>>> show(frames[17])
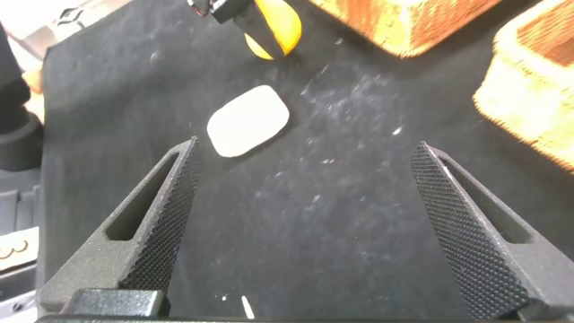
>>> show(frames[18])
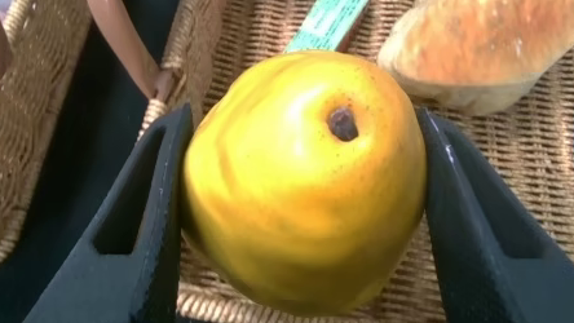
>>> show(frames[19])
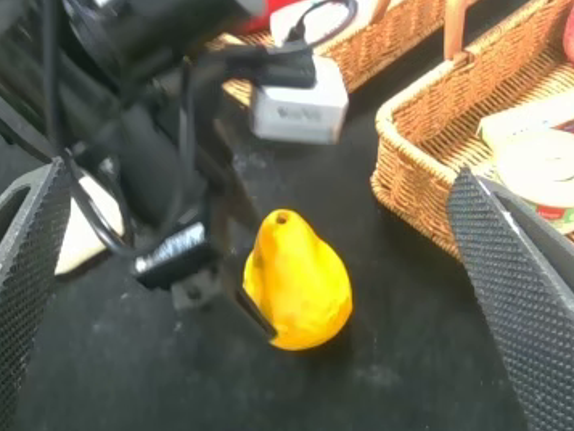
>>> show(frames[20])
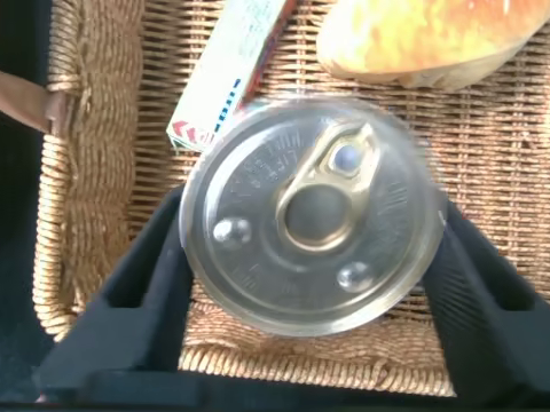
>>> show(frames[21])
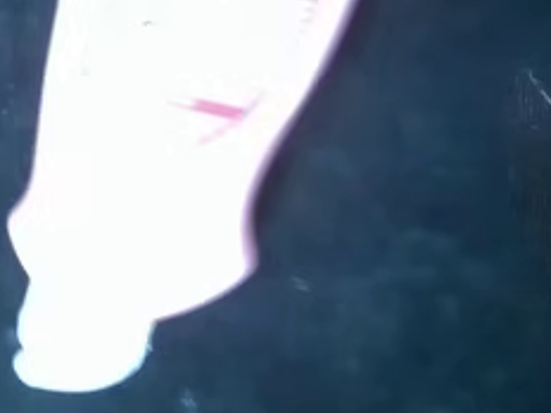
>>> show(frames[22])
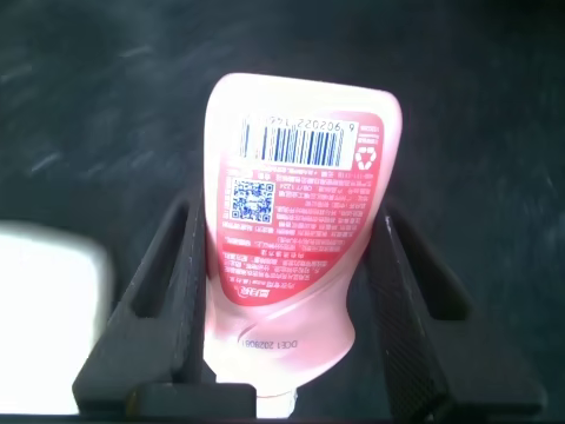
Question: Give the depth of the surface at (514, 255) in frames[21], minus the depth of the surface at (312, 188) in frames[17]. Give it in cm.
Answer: -8.6 cm

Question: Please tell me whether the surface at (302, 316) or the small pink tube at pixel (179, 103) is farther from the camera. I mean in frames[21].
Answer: the surface at (302, 316)

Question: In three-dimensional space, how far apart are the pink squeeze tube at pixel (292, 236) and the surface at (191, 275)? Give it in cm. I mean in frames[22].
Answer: approximately 3.3 cm

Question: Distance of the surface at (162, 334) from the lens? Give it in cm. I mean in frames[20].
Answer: approximately 7.8 cm

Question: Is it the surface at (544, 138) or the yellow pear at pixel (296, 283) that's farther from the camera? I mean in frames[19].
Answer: the surface at (544, 138)

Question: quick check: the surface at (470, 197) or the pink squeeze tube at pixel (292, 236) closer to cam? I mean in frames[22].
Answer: the pink squeeze tube at pixel (292, 236)

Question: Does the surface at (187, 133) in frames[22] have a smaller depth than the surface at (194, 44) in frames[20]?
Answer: yes

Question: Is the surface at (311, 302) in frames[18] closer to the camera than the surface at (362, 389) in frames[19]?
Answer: yes

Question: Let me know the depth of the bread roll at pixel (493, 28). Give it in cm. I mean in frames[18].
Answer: approximately 21.8 cm

